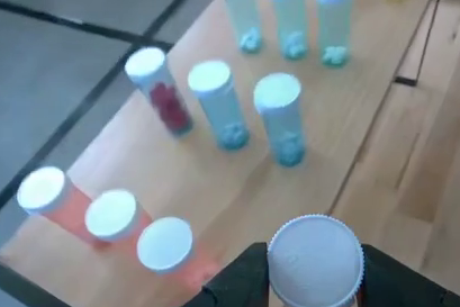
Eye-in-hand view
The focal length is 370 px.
Which sits closer to the frame's right border: the pink bottle at [51, 197] or the blue bottle at [278, 88]?
The blue bottle.
To reach the pink bottle at [51, 197] from the image centre, should the gripper move towards or away from the image's right edge?
Away from.
Rejecting the object shown higher in the frame, which of the white-capped bottle at [210, 83] or the pink bottle at [51, 197] would be chosen?
The pink bottle.
